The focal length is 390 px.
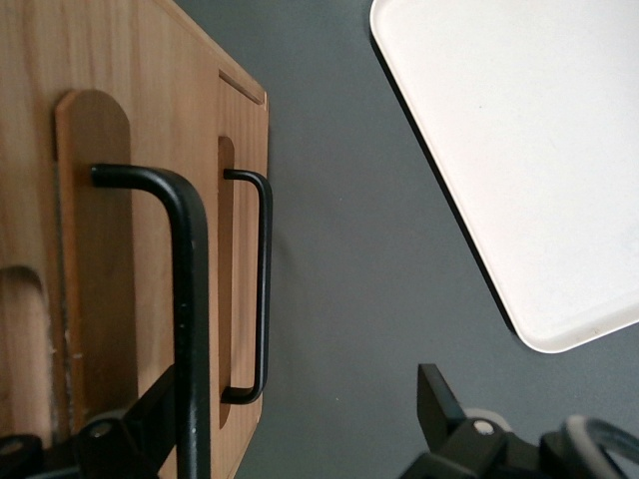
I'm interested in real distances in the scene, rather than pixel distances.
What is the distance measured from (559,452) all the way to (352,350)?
331 millimetres

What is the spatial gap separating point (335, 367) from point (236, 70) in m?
0.304

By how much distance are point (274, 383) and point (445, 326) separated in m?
0.196

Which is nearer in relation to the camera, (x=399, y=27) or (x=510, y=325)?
(x=399, y=27)

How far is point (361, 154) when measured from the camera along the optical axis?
1.236 feet

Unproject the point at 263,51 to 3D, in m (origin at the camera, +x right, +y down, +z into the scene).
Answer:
(-0.059, -0.183, 0.372)

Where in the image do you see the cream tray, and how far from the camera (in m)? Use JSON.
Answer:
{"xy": [519, 150], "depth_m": 0.359}

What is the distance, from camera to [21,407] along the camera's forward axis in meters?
0.105

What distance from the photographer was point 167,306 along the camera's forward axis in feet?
0.583

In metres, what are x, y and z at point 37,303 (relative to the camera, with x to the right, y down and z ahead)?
(-0.082, 0.018, 0.108)

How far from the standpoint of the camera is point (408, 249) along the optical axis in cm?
38.6

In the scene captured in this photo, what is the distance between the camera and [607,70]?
0.341m

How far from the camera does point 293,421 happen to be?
0.429 meters

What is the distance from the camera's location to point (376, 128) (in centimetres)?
37.1

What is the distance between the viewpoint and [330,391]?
419 millimetres

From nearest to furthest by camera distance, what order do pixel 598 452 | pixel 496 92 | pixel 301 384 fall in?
pixel 598 452 → pixel 496 92 → pixel 301 384

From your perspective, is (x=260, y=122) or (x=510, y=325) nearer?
(x=260, y=122)

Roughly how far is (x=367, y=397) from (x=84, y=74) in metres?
0.389
